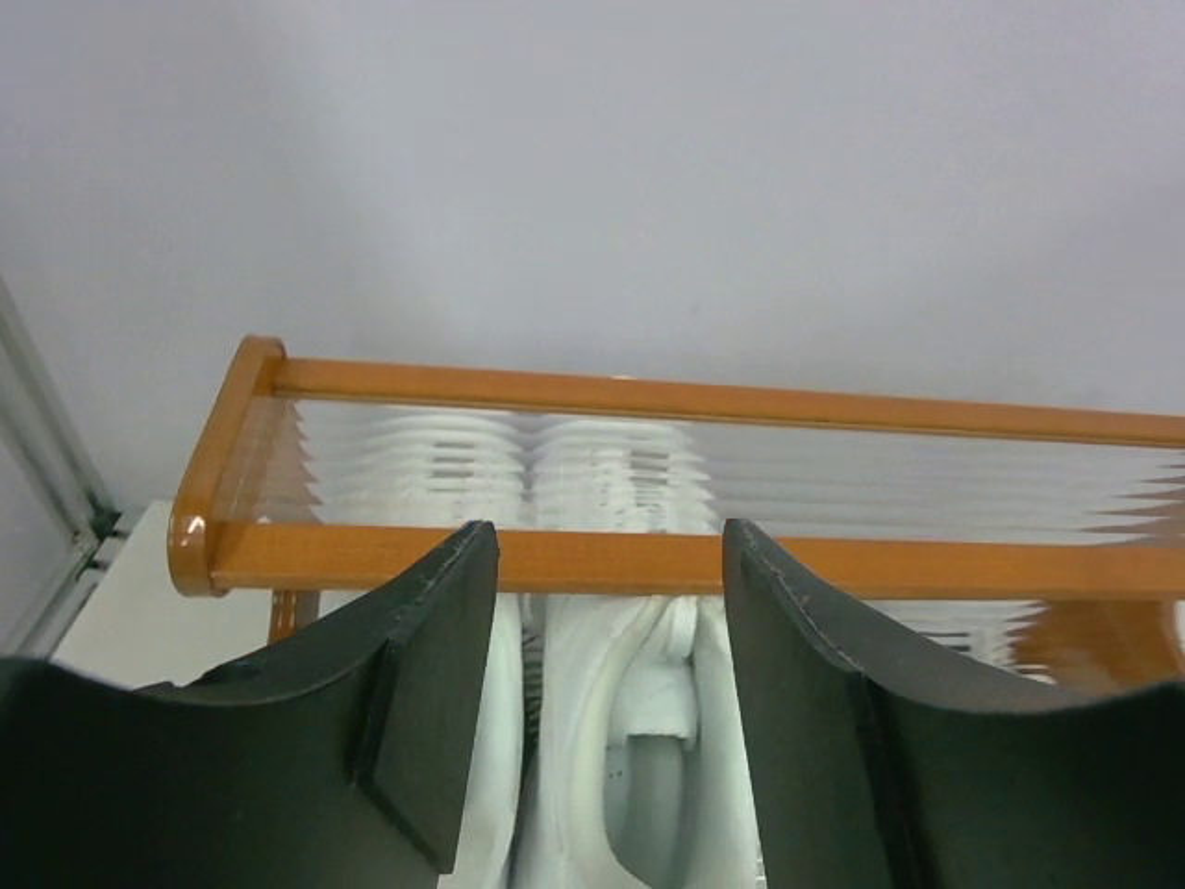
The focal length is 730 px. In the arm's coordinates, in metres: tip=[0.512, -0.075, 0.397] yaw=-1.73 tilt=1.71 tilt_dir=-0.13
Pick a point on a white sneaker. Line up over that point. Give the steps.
White sneaker: pixel (639, 797)
Where the gripper would land: (544, 782)
Gap right in the picture: about 0.037 m
Gap up in the picture: about 0.009 m (measured in the arm's xy plane; from this camera angle, the point appears below the landing spot)
Picture right, in the arm's axes = (cos(yaw), sin(yaw)) = (cos(-1.73), sin(-1.73)) = (-0.159, -0.987)
Picture up, in the arm's axes = (-sin(yaw), cos(yaw)) = (0.987, -0.159)
Move = gap right * picture right + gap up * picture up = 0.037 * (-0.159, -0.987) + 0.009 * (0.987, -0.159) = (0.003, -0.038) m
Target = tip + move = (0.512, -0.075) + (0.003, -0.038) = (0.515, -0.113) m
Distance to move = sqrt(0.003^2 + (-0.038)^2) = 0.038 m
Lined up to begin with (within 0.02 m)? 0.038 >= 0.02, so no
